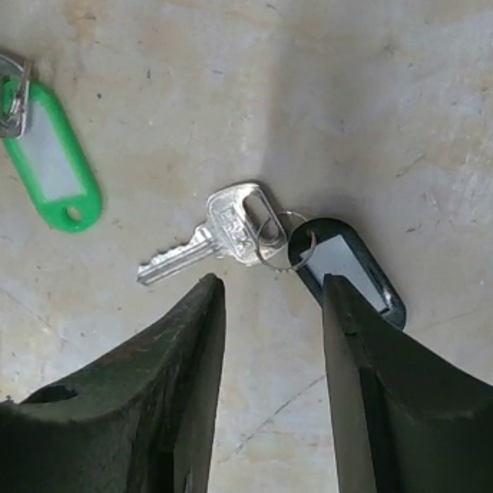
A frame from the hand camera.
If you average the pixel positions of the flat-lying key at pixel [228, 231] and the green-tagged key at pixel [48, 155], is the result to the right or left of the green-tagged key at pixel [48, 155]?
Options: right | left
right
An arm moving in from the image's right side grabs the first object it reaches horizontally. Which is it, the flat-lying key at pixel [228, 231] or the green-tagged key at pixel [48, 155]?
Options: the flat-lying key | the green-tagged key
the flat-lying key
